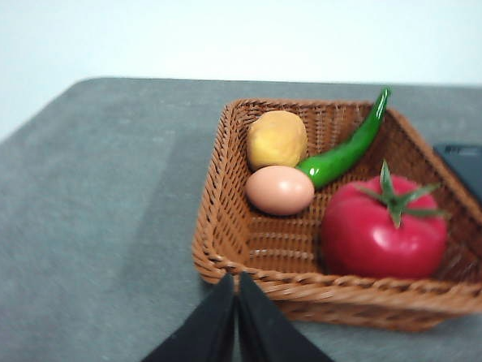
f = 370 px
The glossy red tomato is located 13.1 cm from the end effector's fingertips.
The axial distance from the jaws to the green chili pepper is 26.9 cm.
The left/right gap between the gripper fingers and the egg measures 3.5 cm to the right.
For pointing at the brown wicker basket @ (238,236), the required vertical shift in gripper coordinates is down.
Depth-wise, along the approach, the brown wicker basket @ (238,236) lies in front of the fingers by 15.2 cm.
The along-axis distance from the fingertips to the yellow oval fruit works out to 23.9 cm.
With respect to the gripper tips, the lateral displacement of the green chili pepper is 11.5 cm to the right.
